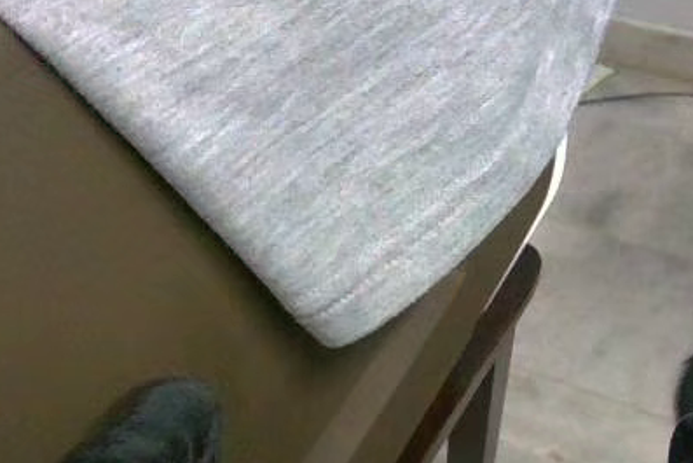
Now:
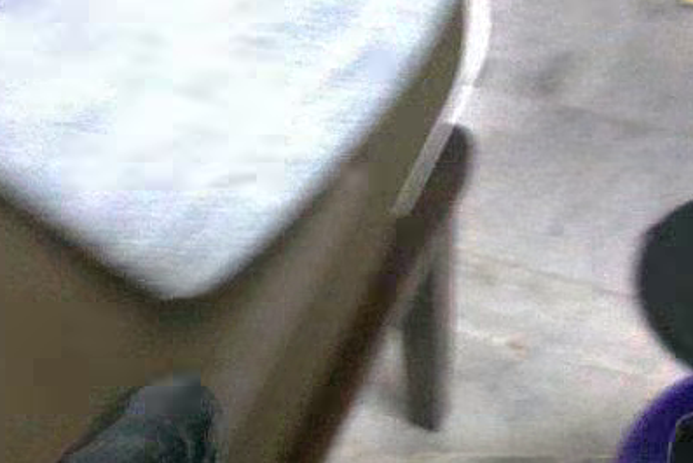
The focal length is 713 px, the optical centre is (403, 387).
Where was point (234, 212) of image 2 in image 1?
[392, 279]
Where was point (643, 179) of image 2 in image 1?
[685, 310]
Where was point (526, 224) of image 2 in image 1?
[571, 343]
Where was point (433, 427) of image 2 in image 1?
out of view
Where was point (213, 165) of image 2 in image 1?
[382, 242]
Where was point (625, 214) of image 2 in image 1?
[668, 341]
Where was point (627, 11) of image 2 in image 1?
[675, 159]
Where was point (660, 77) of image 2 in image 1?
out of view
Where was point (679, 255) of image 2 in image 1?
out of view
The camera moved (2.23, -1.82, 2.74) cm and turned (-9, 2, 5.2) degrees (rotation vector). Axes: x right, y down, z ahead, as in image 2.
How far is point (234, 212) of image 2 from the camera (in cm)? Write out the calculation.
Same point in image 1: (392, 279)
Lens distortion: small
Without the rotation = (392, 279) rotated by (9, -2, -5.2) degrees = (351, 163)
Shift in x = 351 - 234 = 117 px
Pixels from centre = 351 - 403 = -52 px
Depth = (focal length * move right - pixels from centre * move ahead) / shift = (713 * 2.23 - (-52) * 2.74) / 117 = (1589.99 - (-142.48)) / 117 = 1732.47 / 117 = 14.8 cm
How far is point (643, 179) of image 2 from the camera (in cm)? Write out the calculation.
Same point in image 1: (685, 310)
Lens distortion: small
Without the rotation = (685, 310) rotated by (9, -2, -5.2) degrees = (652, 171)
Shift in x = 652 - 643 = 9 px, too small to triangulate
Depth: about 93.7 cm
